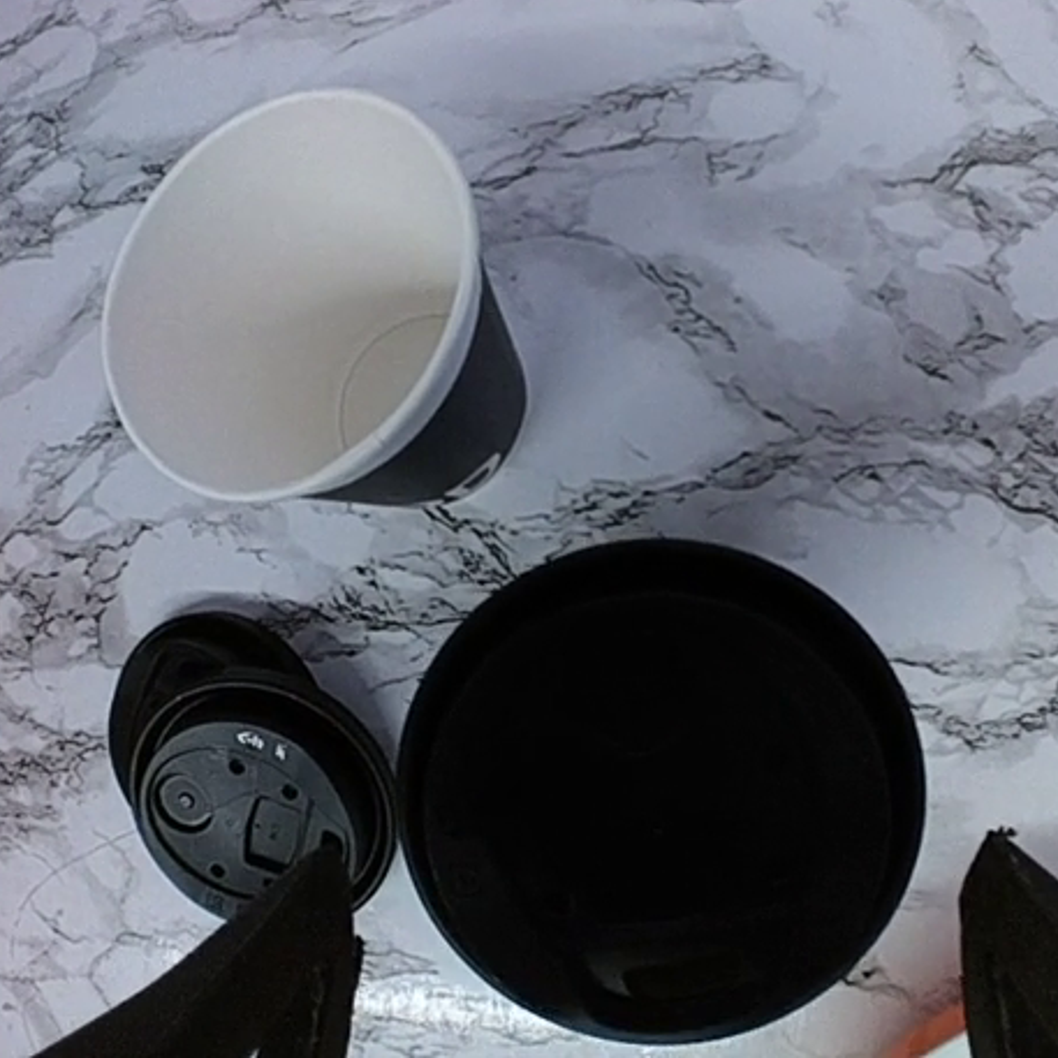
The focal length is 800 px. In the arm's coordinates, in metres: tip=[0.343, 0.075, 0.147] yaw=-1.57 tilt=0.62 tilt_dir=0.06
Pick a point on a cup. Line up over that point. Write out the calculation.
Cup: at (306, 339)
Going straight down, the gripper lands at: (662, 862)
Error right in the image: about -0.104 m
Error up in the image: about 0.116 m
Image right, in the arm's axes = (cos(yaw), sin(yaw)) = (cos(-1.57), sin(-1.57)) = (0.001, -1.000)
Image up, in the arm's axes = (-sin(yaw), cos(yaw)) = (1.000, 0.001)
Move = error right * image right + error up * image up = -0.104 * (0.001, -1.000) + 0.116 * (1.000, 0.001) = (0.116, 0.104) m
New position = tip + move = (0.343, 0.075) + (0.116, 0.104) = (0.459, 0.179) m
Length of the move = sqrt(0.116^2 + 0.104^2) = 0.156 m
Lined up to begin with (within 0.02 m)? 0.156 >= 0.02, so no
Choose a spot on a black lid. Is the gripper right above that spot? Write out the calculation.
Black lid: at (660, 755)
Going straight down, the gripper lands at: (662, 862)
Error right in the image: about 0.000 m
Error up in the image: about 0.016 m
Image right, in the arm's axes = (cos(yaw), sin(yaw)) = (cos(-1.57), sin(-1.57)) = (0.001, -1.000)
Image up, in the arm's axes = (-sin(yaw), cos(yaw)) = (1.000, 0.001)
Move = error right * image right + error up * image up = 0.000 * (0.001, -1.000) + 0.016 * (1.000, 0.001) = (0.016, 0.000) m
New position = tip + move = (0.343, 0.075) + (0.016, 0.000) = (0.359, 0.075) m
Length of the move = sqrt(0.016^2 + 0.000^2) = 0.016 m
Lined up (within 0.02 m)? 0.016 < 0.02, so yes
